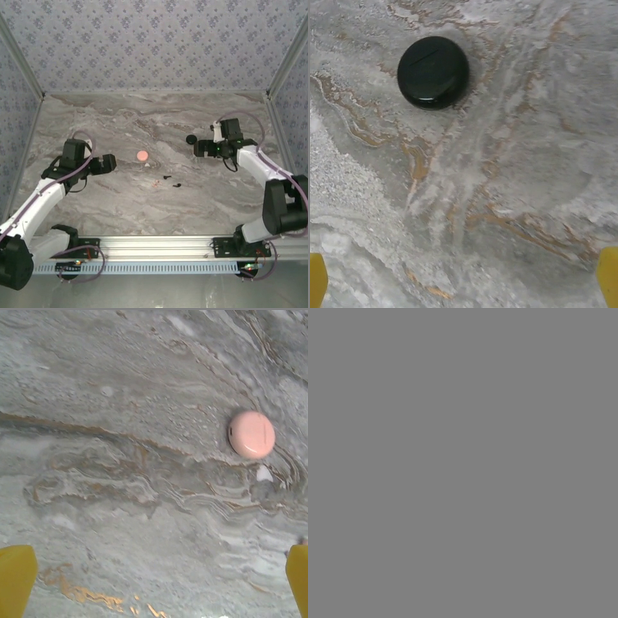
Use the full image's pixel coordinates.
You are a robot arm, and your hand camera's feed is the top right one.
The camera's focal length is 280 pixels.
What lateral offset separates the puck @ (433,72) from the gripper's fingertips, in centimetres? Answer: left: 1.7 cm
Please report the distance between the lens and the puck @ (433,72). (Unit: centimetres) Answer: 17.6 cm
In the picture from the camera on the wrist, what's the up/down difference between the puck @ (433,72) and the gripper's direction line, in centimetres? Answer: up: 4.4 cm
